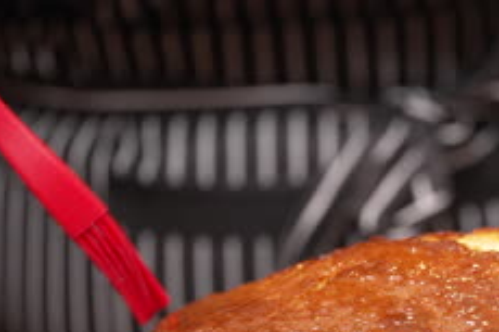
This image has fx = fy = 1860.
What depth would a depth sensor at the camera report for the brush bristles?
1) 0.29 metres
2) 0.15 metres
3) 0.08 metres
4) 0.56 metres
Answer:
4
